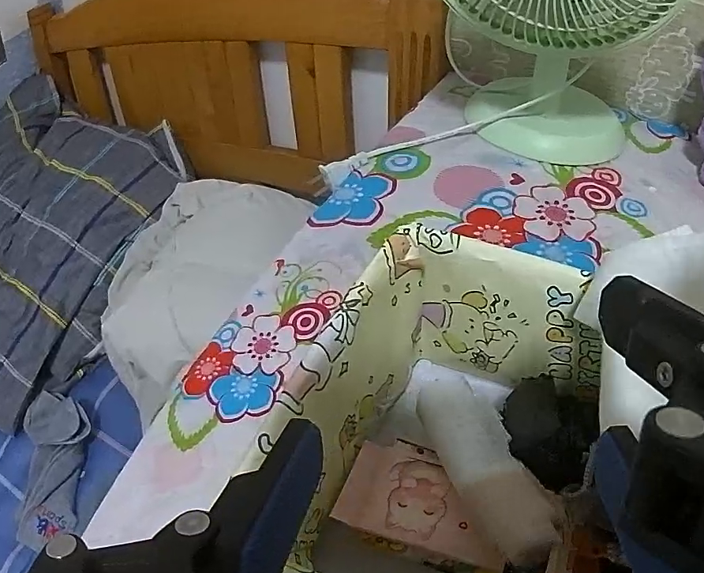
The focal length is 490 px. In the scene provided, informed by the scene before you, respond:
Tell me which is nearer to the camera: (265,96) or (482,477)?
(482,477)

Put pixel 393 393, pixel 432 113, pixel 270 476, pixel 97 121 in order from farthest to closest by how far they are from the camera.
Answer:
pixel 97 121 → pixel 432 113 → pixel 393 393 → pixel 270 476

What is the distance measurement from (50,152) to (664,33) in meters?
0.997

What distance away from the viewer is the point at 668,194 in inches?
15.20

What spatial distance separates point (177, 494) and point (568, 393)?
0.700ft

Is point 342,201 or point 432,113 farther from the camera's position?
point 432,113

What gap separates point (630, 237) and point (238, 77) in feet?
2.094

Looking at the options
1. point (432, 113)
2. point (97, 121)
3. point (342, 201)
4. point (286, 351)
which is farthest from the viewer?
point (97, 121)

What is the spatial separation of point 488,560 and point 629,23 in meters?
0.376

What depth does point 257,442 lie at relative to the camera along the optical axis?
0.150 meters

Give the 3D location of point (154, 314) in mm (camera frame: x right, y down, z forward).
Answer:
(-193, 25, 442)

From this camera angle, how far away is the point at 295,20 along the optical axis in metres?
0.606

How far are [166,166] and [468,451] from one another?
784 millimetres

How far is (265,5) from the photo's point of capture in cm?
60.8

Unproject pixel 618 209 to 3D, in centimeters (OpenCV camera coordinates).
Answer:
(22.7, -7.0, 37.2)

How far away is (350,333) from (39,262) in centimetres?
70.4

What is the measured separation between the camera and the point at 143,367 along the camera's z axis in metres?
0.443

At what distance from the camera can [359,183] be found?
0.414m

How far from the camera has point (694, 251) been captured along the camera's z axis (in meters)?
0.141

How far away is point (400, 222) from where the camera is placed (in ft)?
1.225

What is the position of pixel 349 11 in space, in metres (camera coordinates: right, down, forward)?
(-0.019, -0.355, 0.562)

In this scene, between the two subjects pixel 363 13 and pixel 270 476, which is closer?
pixel 270 476

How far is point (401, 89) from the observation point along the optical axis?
1.981 feet
